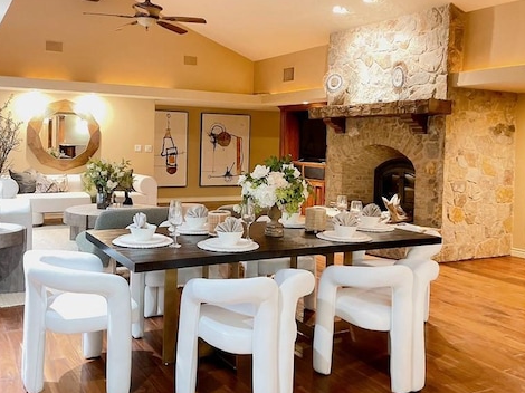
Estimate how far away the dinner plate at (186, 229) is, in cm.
335.3
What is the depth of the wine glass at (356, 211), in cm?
390.8
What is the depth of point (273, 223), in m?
3.410
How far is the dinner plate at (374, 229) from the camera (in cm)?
369.5
